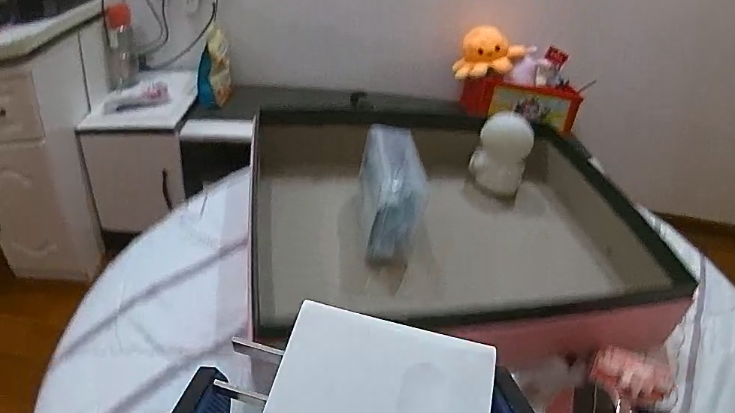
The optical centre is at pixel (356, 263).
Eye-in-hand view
Estimate the offset from the camera to the white plug charger in inches, expressed along x right, y down, z forward.
=> (0.2, 1.2, 3.6)
In inches, what is the displacement from the camera's optical center to the white figurine? Use the axes x right, y down, z forward.
=> (5.1, -3.3, 14.3)
